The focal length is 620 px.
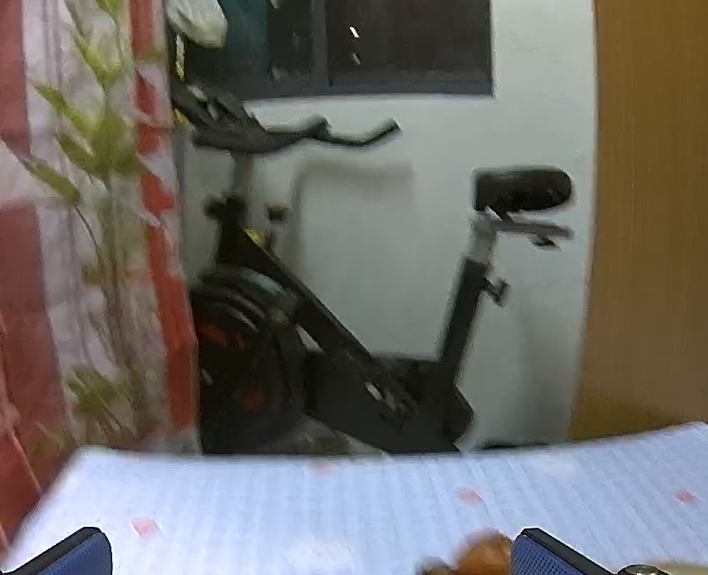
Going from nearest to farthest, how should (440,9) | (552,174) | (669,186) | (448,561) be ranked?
(448,561) < (669,186) < (552,174) < (440,9)

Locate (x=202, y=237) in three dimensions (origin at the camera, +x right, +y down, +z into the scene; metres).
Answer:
(-0.398, -0.139, 1.604)

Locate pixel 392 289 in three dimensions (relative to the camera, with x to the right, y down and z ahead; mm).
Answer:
(100, 4, 1602)

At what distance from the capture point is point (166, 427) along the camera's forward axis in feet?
4.344

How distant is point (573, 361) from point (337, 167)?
77.1 centimetres

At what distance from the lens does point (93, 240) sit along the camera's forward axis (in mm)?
1111

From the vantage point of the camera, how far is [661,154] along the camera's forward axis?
0.747 m

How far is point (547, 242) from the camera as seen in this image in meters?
1.160

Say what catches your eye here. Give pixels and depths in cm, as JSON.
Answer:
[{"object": "table", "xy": [287, 557], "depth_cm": 53.3}]

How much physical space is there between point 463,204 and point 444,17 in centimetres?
51.8

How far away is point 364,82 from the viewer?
159.8cm

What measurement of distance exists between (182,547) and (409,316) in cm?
111.1

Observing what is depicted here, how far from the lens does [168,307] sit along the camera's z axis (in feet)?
4.318

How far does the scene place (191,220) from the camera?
1651 mm

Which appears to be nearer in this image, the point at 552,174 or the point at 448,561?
the point at 448,561

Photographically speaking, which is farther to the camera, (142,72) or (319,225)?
(319,225)

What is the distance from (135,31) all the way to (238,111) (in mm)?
338

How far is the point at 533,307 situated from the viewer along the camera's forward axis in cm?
146.9
